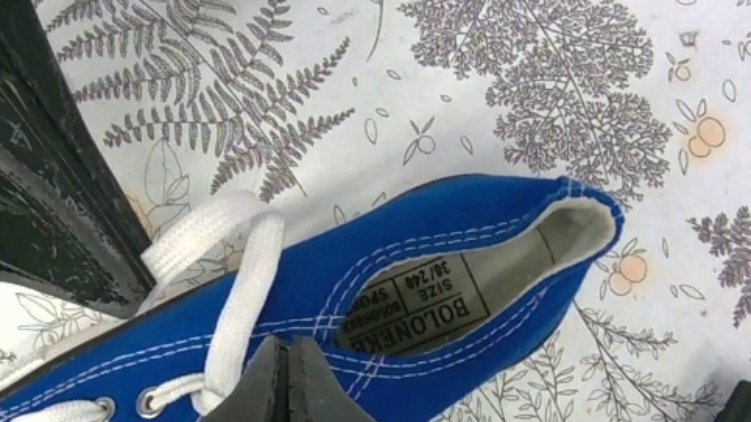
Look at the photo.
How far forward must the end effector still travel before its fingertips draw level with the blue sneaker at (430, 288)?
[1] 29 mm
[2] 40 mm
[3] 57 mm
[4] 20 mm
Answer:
[3]
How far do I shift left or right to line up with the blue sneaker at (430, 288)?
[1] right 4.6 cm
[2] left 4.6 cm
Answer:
[1]
